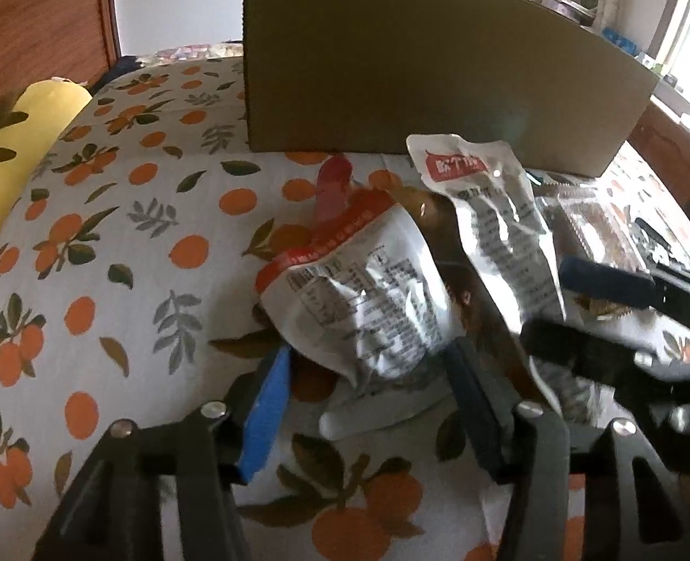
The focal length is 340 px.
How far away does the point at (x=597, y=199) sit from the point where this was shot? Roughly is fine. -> 0.18 meters
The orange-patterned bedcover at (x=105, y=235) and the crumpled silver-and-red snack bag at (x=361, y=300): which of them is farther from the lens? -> the orange-patterned bedcover
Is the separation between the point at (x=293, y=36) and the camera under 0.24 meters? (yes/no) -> yes
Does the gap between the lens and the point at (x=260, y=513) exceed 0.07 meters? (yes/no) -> yes
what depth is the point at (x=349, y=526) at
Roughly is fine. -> 0.09 meters
